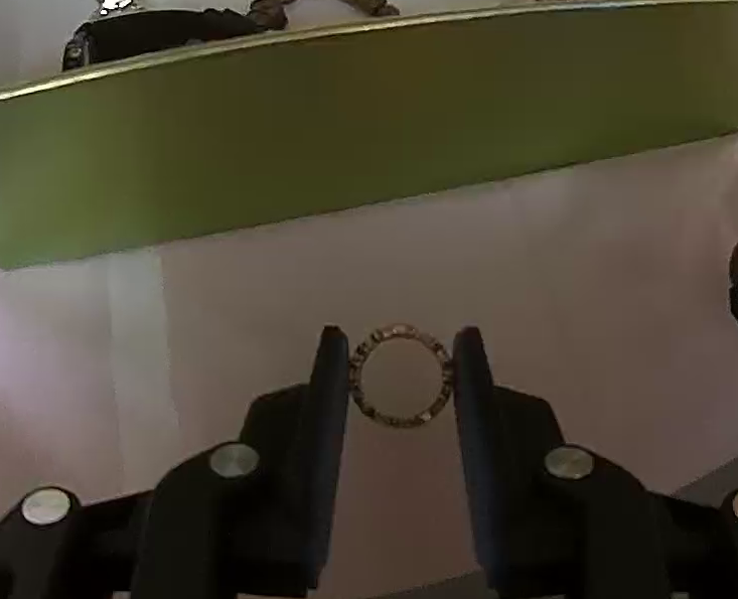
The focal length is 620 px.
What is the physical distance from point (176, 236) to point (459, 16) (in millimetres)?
96

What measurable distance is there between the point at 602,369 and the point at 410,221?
6.7 cm

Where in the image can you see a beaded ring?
[402,378]

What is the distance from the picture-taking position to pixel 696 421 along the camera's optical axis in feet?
0.51

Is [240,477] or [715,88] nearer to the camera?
[240,477]

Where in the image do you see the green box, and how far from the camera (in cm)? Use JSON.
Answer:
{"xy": [356, 142], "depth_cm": 13.8}

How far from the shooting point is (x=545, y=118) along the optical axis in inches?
5.79

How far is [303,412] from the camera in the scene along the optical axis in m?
0.10

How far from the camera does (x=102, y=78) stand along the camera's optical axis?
0.10m

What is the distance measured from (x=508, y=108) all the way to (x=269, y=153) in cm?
5.8

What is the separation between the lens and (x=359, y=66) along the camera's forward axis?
112mm

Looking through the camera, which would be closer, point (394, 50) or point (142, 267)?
point (394, 50)

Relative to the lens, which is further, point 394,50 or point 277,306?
point 277,306

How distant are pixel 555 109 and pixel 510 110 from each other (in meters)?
0.01

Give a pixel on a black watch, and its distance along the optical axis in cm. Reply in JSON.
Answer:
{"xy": [140, 31], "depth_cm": 16.3}

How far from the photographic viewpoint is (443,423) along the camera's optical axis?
0.15 m

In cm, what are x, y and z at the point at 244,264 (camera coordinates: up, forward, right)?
(0.9, 16.3, -3.3)

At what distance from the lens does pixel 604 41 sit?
121 mm

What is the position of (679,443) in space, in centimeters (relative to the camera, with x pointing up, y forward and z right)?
(-4.3, 15.4, 8.4)

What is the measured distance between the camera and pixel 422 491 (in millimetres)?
147
